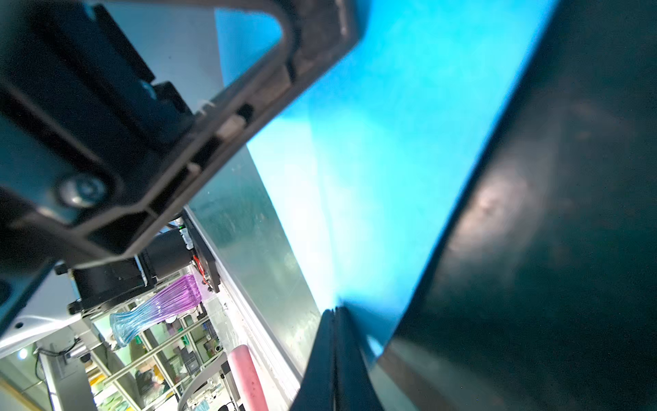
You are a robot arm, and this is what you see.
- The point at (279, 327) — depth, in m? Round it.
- 0.18 metres
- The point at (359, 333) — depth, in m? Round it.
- 0.09 metres
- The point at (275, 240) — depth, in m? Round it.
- 0.13 metres
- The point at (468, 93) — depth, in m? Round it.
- 0.04 metres
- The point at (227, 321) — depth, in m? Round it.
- 0.37 metres
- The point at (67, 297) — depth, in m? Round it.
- 0.26 metres
